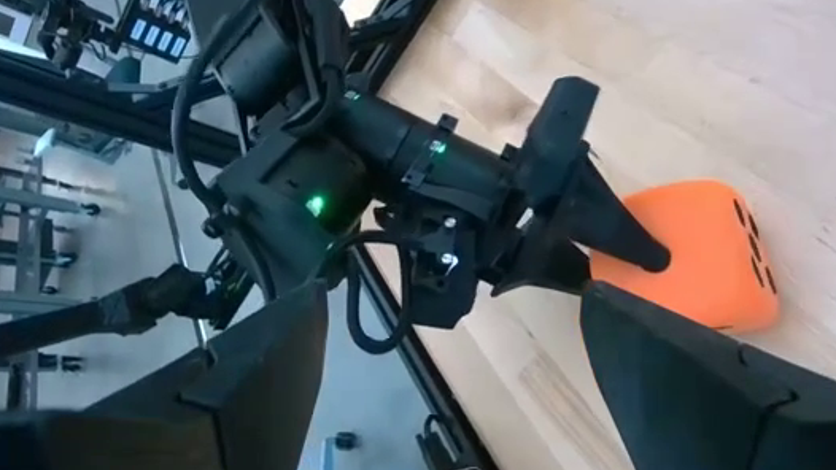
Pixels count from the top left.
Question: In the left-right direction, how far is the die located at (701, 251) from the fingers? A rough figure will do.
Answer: Close to 15 centimetres right.

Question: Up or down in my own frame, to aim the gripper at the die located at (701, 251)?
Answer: You'd move down.

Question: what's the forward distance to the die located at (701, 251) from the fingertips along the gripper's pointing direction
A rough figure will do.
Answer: About 16 centimetres, forward only.

